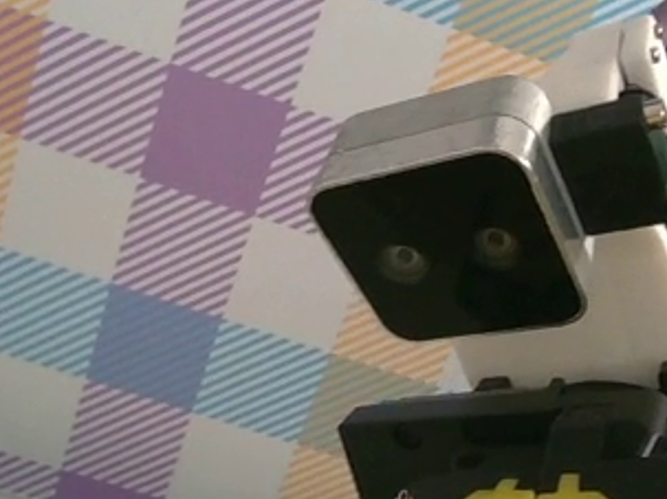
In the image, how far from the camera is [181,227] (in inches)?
25.63

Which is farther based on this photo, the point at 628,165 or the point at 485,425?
the point at 485,425

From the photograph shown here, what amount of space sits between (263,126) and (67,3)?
0.508 feet

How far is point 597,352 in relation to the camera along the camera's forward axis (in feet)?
0.569

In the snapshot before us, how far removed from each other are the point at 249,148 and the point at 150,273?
12.6 cm

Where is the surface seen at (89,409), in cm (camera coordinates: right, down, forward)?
(-19.5, 12.9, 71.0)

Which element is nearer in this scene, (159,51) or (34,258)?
(159,51)

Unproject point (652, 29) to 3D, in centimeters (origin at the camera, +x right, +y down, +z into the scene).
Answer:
(6.0, -4.1, 15.8)

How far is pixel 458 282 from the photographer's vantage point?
0.156 meters

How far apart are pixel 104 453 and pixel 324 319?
0.220 metres

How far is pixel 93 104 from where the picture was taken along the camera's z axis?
2.041ft

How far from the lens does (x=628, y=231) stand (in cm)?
16.0

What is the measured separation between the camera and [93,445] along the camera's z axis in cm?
72.1

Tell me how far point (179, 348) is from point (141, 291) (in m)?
0.054

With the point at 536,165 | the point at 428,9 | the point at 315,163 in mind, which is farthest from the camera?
the point at 315,163

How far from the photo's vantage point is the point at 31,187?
0.647 metres

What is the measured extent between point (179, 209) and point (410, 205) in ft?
1.692

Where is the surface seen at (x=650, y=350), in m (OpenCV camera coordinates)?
(0.064, 0.020, 0.171)

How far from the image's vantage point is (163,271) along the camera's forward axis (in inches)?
26.15

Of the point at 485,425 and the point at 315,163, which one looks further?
the point at 315,163

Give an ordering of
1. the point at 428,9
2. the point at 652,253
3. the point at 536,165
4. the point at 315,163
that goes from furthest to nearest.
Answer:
the point at 315,163 → the point at 428,9 → the point at 652,253 → the point at 536,165

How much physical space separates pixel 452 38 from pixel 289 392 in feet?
0.992

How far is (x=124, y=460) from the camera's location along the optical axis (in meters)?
0.724
